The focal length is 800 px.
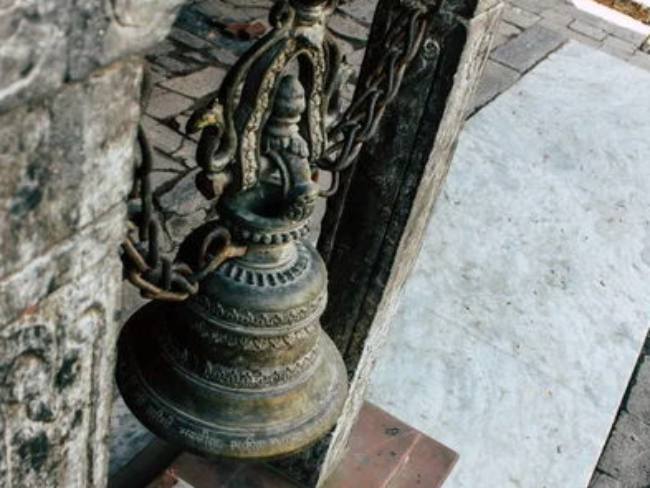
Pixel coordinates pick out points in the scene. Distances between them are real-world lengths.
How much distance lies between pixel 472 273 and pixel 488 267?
13 centimetres

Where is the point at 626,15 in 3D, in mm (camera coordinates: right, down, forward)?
(3025, -2298, 8291)

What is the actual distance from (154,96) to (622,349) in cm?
290

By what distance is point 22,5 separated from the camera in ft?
2.07

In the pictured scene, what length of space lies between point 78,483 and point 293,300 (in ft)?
1.36

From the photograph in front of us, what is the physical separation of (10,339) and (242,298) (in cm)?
44

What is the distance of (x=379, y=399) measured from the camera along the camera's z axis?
333 centimetres

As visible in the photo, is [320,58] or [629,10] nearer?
[320,58]

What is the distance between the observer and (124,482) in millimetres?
2323

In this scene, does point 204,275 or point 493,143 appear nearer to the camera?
point 204,275

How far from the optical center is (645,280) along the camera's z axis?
444 centimetres

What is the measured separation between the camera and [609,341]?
156 inches

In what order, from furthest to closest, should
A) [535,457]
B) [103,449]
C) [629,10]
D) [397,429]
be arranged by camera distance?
[629,10], [535,457], [397,429], [103,449]

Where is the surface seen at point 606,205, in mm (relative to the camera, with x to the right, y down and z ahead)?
(1697, -229, 4959)

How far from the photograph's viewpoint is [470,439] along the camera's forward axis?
3.26m

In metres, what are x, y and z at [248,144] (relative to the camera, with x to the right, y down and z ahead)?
(-0.12, -0.15, 1.25)

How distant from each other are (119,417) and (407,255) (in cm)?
126

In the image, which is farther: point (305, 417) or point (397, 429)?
point (397, 429)

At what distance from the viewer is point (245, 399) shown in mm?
1277

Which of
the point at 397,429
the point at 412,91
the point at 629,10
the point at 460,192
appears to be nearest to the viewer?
the point at 412,91

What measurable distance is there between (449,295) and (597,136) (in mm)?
2311

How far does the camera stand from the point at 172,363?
4.25ft

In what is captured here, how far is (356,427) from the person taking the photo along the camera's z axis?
272 centimetres
